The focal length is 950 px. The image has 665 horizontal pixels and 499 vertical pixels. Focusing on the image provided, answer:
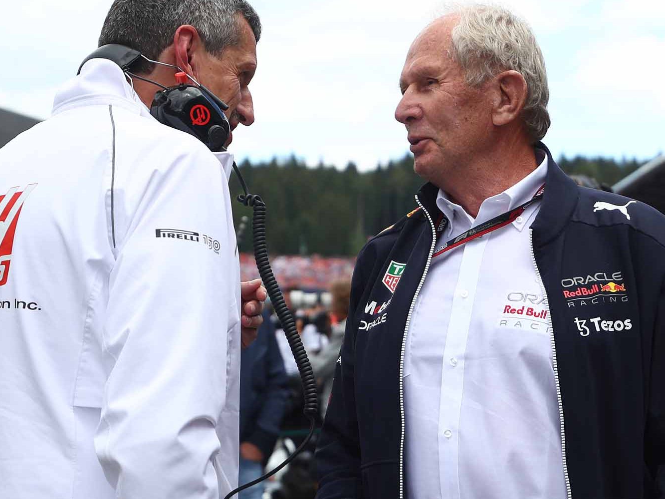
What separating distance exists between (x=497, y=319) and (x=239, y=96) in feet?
2.97

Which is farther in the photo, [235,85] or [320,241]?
[320,241]

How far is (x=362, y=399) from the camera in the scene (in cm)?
253

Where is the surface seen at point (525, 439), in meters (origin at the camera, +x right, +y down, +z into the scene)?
(0.46, 0.45, 2.28)

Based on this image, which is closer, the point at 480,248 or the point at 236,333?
the point at 236,333

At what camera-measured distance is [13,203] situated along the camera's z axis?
1.96 m

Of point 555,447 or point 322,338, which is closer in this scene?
point 555,447

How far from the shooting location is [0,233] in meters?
1.94

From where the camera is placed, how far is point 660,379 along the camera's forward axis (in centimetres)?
227

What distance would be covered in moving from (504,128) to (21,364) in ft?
4.84

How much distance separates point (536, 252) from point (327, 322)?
1054 cm

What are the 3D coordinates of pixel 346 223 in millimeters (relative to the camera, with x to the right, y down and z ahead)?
(622, -1172, 42512)

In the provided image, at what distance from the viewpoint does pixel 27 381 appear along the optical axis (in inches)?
72.2

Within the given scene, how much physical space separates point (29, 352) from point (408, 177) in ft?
106

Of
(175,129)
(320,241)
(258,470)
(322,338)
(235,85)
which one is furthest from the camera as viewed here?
(320,241)

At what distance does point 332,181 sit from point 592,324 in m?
40.9

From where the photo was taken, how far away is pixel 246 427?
261 inches

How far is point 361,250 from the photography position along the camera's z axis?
9.43 ft

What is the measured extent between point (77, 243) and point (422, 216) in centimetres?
121

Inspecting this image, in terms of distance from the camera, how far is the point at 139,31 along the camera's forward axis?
2.41m

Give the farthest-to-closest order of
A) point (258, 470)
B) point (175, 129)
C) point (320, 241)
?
point (320, 241)
point (258, 470)
point (175, 129)

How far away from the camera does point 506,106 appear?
8.58 feet

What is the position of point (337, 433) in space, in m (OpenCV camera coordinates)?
(0.01, 0.53, 2.72)
